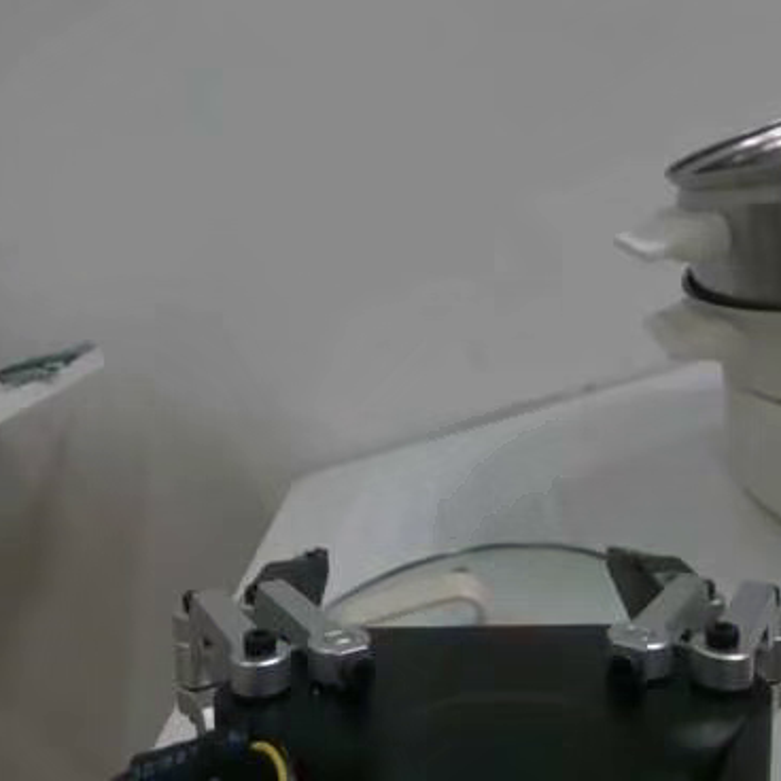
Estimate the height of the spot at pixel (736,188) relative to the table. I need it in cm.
Its height is 20.7 centimetres.
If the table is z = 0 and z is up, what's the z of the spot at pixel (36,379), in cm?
It's 20.4 centimetres up.
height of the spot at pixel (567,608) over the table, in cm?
Its height is 0.0 centimetres.
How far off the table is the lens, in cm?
The camera is at 25.7 centimetres.
